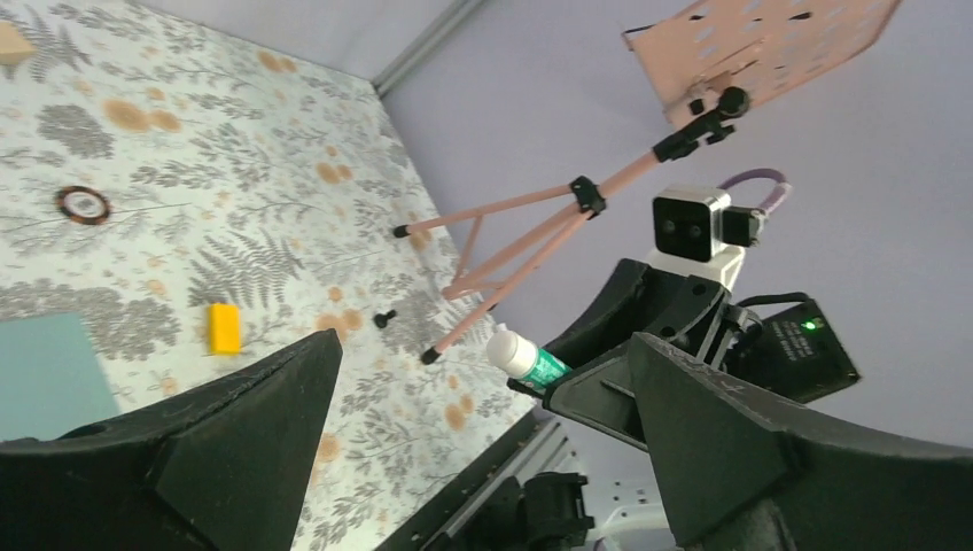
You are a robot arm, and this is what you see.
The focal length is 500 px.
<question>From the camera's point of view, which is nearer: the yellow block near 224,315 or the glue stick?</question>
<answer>The glue stick.</answer>
